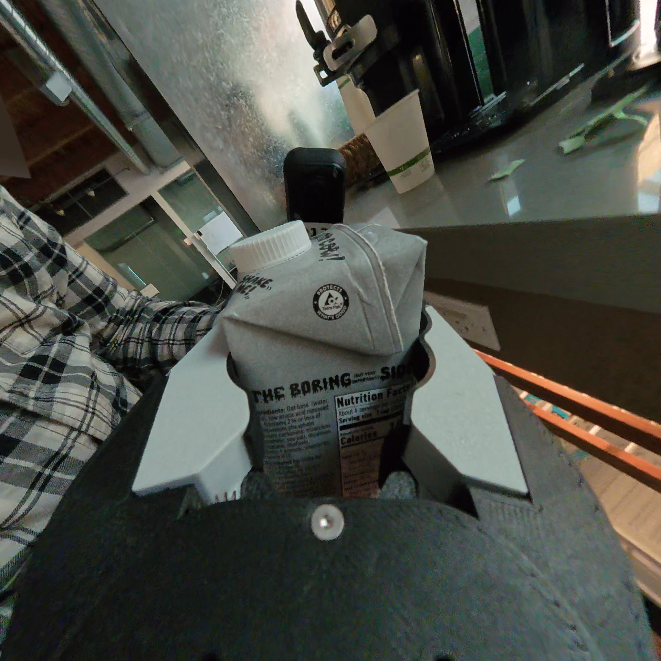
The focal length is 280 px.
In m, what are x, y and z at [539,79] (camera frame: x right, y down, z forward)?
(0.293, -0.351, 0.388)

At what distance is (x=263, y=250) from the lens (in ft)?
0.339

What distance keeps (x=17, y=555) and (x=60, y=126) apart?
18.278 ft

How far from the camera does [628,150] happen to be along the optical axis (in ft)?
0.632

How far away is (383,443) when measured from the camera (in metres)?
0.118

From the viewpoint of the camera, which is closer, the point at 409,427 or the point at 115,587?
the point at 115,587

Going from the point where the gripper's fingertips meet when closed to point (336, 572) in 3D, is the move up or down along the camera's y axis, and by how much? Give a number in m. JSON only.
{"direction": "down", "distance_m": 0.053}

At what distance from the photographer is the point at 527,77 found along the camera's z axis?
0.498 m

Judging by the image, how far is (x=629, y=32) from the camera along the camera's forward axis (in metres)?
0.363

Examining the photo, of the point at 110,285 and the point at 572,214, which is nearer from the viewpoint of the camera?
the point at 572,214

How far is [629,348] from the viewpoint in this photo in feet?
0.654

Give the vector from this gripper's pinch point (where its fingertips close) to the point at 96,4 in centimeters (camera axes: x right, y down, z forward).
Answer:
(-66.5, -91.2, 63.6)

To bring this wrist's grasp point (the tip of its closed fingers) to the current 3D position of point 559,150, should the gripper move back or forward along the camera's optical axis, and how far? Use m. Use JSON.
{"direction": "forward", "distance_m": 0.100}

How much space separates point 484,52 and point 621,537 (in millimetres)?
1077

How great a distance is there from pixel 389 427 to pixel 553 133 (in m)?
0.374

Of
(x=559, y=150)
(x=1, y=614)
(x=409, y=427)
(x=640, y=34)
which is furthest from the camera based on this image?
(x=640, y=34)

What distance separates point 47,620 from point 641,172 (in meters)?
0.296

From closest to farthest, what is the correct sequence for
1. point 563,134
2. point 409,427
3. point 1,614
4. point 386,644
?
point 386,644
point 409,427
point 1,614
point 563,134

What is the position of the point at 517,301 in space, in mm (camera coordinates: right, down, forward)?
(171, -26, 254)

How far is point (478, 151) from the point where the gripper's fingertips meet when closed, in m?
0.405

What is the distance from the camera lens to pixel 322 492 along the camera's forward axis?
11.9 cm

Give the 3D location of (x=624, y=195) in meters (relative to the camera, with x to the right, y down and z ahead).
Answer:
(0.169, -0.078, 0.160)

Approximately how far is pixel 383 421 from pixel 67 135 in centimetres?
567.4

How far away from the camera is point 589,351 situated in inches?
9.01

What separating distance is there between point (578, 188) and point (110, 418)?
1.486 feet

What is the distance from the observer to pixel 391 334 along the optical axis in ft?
0.322

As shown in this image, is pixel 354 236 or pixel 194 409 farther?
pixel 354 236
